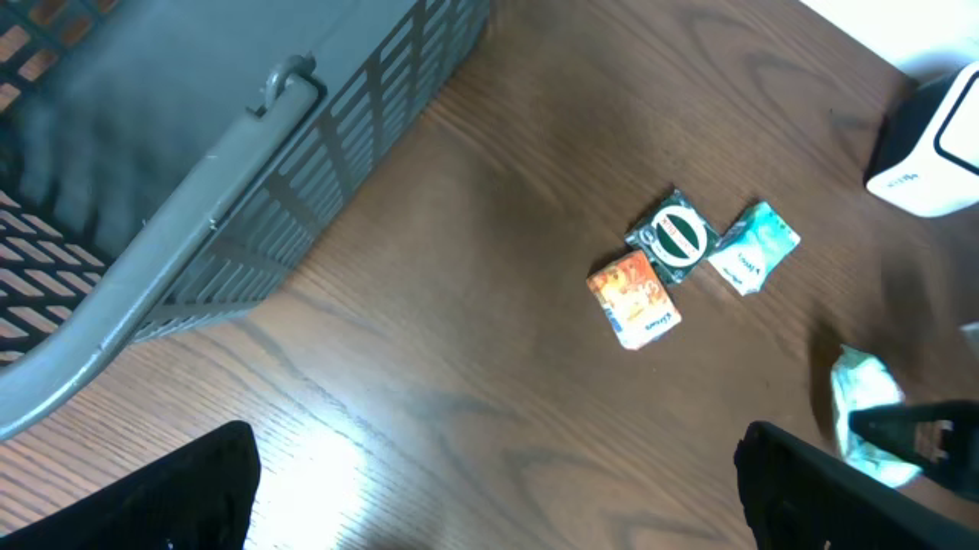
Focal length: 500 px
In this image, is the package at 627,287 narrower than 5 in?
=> yes
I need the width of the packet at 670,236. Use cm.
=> 6.2 cm
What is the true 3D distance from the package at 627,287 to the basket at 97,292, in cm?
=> 36.3 cm
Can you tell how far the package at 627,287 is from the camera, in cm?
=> 42.8 cm
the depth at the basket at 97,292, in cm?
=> 16.4 cm
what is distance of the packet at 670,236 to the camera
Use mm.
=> 449 mm
